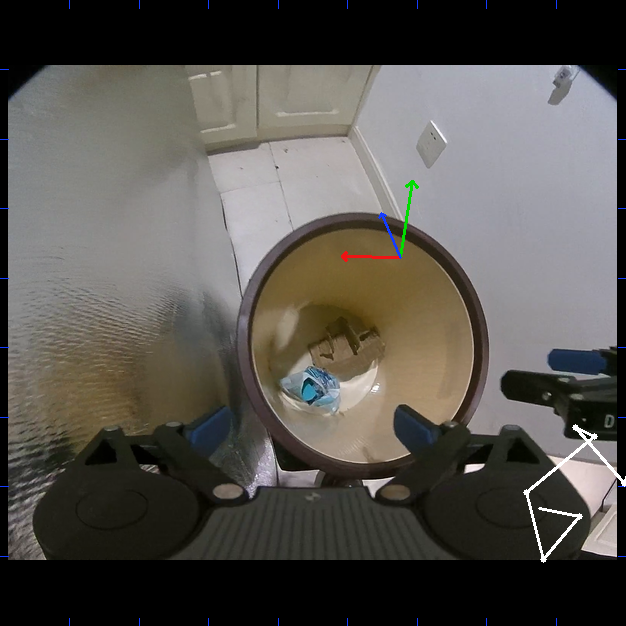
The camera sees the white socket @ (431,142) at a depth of 52 centimetres.
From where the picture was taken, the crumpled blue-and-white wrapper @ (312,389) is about 42 centimetres away.
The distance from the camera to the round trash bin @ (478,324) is 27 centimetres.
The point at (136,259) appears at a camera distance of 18 centimetres.
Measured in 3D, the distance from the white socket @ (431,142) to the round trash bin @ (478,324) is 55 centimetres.
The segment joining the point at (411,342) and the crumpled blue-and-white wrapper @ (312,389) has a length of 16 centimetres.
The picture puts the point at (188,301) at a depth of 31 centimetres.
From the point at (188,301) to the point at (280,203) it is 64 centimetres.
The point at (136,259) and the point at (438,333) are 34 centimetres apart.
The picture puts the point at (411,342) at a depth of 40 centimetres.
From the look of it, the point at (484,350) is 26 centimetres from the camera.
